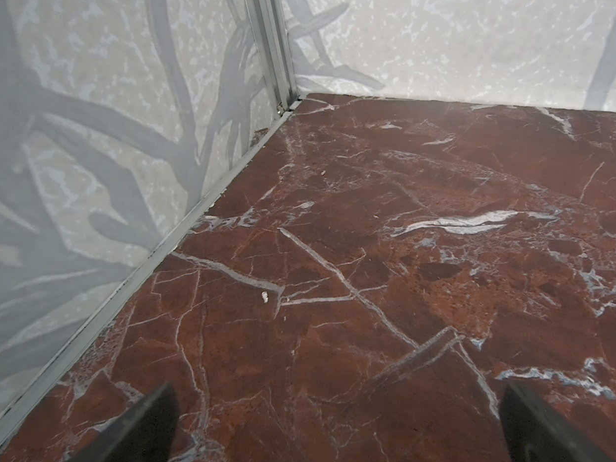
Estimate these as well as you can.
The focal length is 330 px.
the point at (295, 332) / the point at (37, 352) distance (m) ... 0.217
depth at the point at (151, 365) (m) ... 0.220
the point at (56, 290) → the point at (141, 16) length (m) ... 0.230
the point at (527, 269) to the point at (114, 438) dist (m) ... 0.232
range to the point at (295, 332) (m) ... 0.215
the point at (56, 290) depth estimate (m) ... 0.290
